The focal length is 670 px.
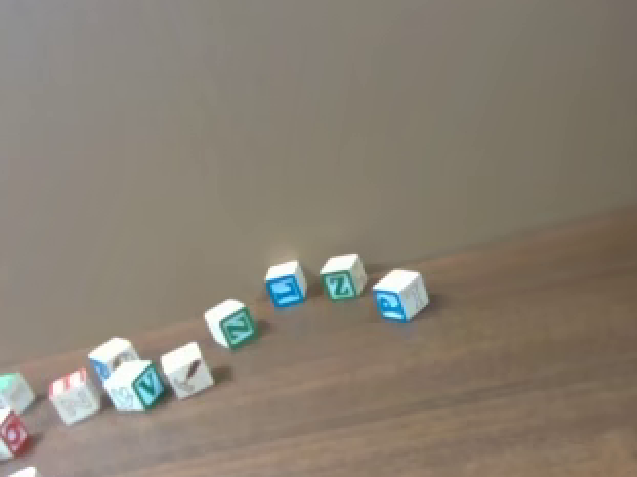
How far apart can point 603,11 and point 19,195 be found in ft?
1.801

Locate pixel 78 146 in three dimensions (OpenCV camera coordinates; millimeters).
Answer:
(-215, -83, 639)

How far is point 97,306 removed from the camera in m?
0.705

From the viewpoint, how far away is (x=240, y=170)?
24.61 inches

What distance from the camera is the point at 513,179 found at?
58.9cm

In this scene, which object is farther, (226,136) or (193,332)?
(193,332)

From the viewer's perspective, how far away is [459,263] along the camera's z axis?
59.0 cm

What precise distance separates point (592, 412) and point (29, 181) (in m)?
0.541

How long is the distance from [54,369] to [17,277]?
0.100 meters

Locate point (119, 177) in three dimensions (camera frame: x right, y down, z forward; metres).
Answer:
(-0.181, -0.056, 0.645)

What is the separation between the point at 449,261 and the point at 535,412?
0.243 m

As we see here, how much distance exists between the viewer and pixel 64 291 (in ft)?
2.307

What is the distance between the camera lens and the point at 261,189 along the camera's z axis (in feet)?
2.066

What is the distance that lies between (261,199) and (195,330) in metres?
0.144

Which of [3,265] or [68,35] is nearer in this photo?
[68,35]

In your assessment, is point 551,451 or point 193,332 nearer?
point 551,451

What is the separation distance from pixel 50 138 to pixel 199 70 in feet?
0.515

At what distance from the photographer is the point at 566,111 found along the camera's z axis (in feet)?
1.834

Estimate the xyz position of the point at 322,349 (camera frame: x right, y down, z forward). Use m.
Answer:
(0.005, 0.089, 0.532)

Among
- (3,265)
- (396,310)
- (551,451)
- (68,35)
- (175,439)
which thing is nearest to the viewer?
(551,451)

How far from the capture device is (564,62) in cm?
54.4

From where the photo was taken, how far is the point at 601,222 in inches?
22.28

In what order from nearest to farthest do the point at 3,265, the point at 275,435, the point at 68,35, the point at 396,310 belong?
the point at 275,435
the point at 396,310
the point at 68,35
the point at 3,265
